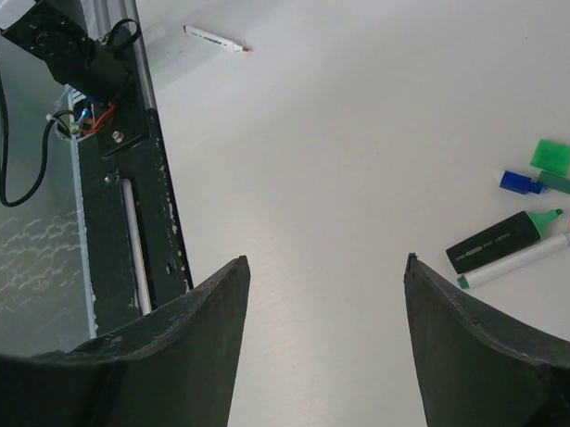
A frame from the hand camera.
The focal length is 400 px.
- Coming at the blue cap at (514, 182) from the side opposite the gripper: is that from the right or left in the image?
- right
- Would a gripper entering from the right border of the photo reach the blue cap at (514, 182) sooner than one entering from the left border?
- yes
